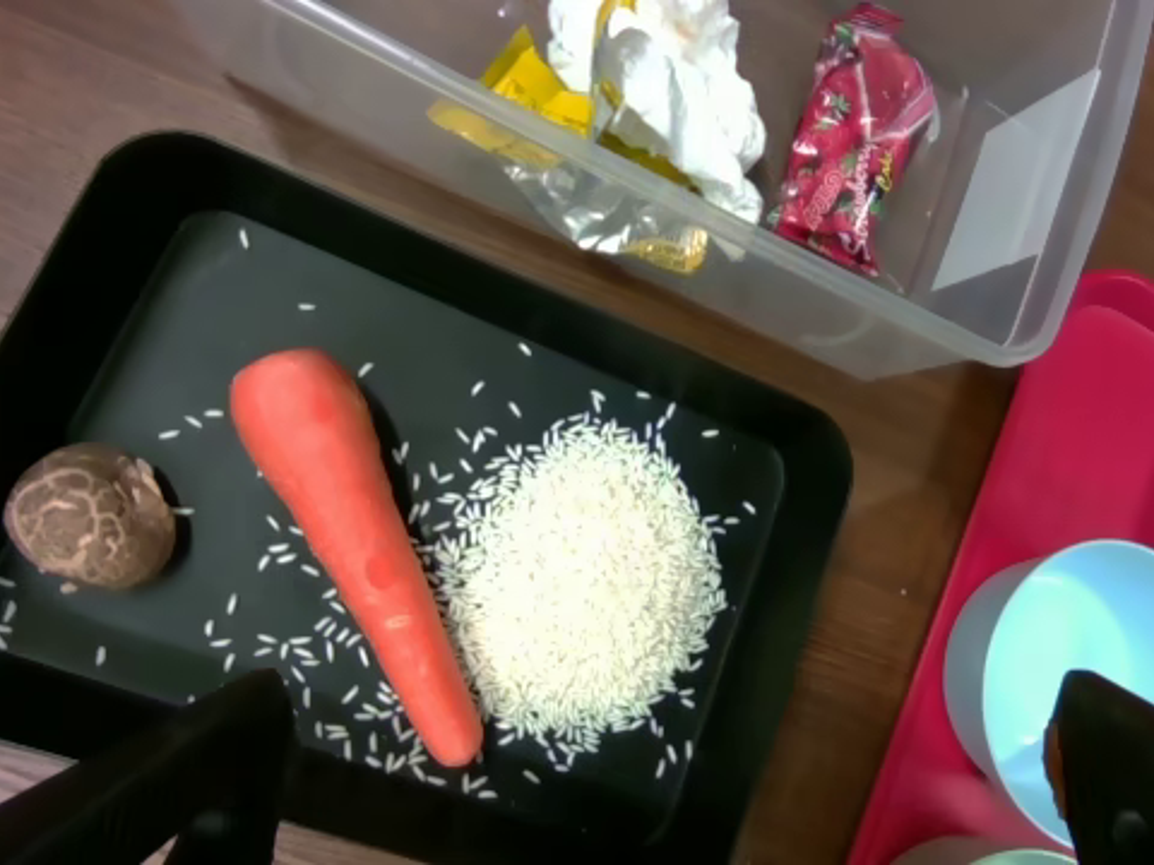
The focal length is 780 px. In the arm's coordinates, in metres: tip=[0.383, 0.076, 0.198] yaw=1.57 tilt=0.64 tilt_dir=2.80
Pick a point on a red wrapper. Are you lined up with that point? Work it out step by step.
Red wrapper: at (866, 116)
Where the gripper would land if lowered vertically: (541, 598)
Error right in the image: about 0.123 m
Error up in the image: about 0.196 m
Image right, in the arm's axes = (cos(yaw), sin(yaw)) = (cos(1.57), sin(1.57)) = (0.001, 1.000)
Image up, in the arm's axes = (-sin(yaw), cos(yaw)) = (-1.000, 0.001)
Move = error right * image right + error up * image up = 0.123 * (0.001, 1.000) + 0.196 * (-1.000, 0.001) = (-0.196, 0.123) m
Goal = tip + move = (0.383, 0.076) + (-0.196, 0.123) = (0.187, 0.199) m
Distance to move = sqrt((-0.196)^2 + 0.123^2) = 0.231 m
Lined up (within 0.02 m)? 0.231 >= 0.02, so no
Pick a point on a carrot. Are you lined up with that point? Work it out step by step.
Carrot: at (296, 400)
Where the gripper would land if lowered vertically: (541, 598)
Error right in the image: about -0.081 m
Error up in the image: about 0.064 m
Image right, in the arm's axes = (cos(yaw), sin(yaw)) = (cos(1.57), sin(1.57)) = (0.001, 1.000)
Image up, in the arm's axes = (-sin(yaw), cos(yaw)) = (-1.000, 0.001)
Move = error right * image right + error up * image up = -0.081 * (0.001, 1.000) + 0.064 * (-1.000, 0.001) = (-0.064, -0.081) m
Goal = tip + move = (0.383, 0.076) + (-0.064, -0.081) = (0.319, -0.005) m
Distance to move = sqrt((-0.064)^2 + (-0.081)^2) = 0.103 m
Lined up (within 0.02 m)? 0.103 >= 0.02, so no
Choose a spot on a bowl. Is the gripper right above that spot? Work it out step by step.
Bowl: at (1097, 609)
Where the gripper would land if lowered vertically: (541, 598)
Error right in the image: about 0.245 m
Error up in the image: about -0.006 m
Image right, in the arm's axes = (cos(yaw), sin(yaw)) = (cos(1.57), sin(1.57)) = (0.001, 1.000)
Image up, in the arm's axes = (-sin(yaw), cos(yaw)) = (-1.000, 0.001)
Move = error right * image right + error up * image up = 0.245 * (0.001, 1.000) + (-0.006) * (-1.000, 0.001) = (0.006, 0.245) m
Goal = tip + move = (0.383, 0.076) + (0.006, 0.245) = (0.389, 0.321) m
Distance to move = sqrt(0.006^2 + 0.245^2) = 0.245 m
Lined up (within 0.02 m)? 0.245 >= 0.02, so no
